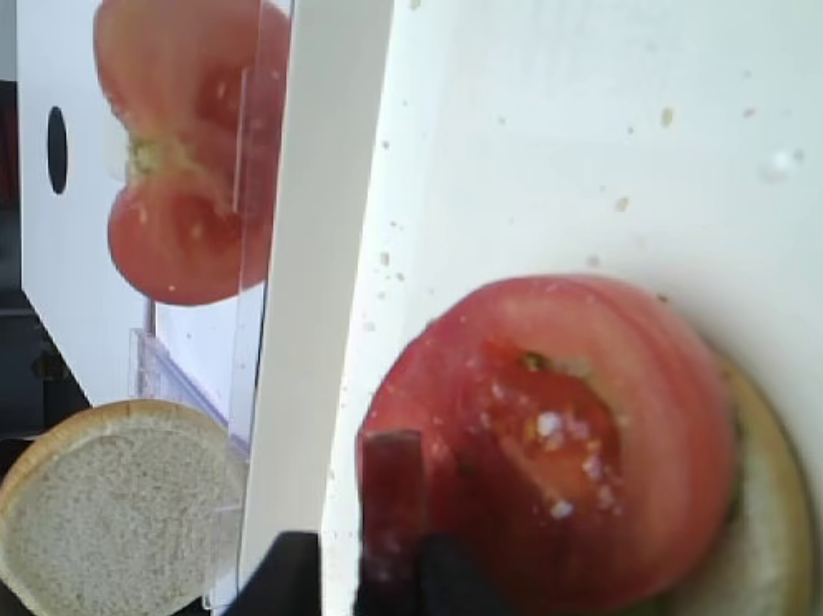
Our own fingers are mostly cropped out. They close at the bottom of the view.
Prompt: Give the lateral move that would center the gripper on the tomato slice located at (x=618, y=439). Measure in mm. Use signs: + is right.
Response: 38

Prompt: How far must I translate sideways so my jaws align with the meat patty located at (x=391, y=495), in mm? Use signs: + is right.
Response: 3

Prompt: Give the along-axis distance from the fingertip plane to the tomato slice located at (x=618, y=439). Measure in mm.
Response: 11

